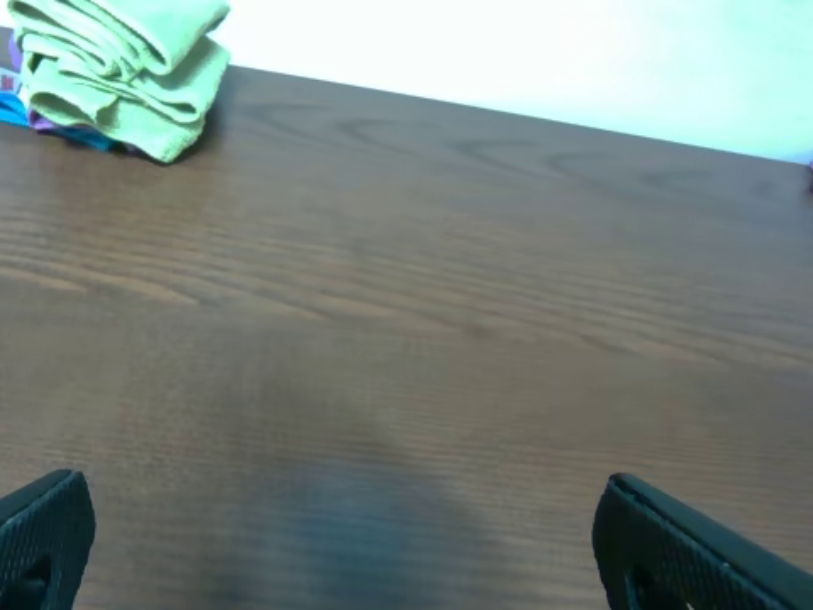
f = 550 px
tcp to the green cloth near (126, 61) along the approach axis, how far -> Still 12.7 in.
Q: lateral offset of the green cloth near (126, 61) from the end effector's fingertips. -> 5.6 in left or so.
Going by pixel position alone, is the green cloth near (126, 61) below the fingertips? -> No.
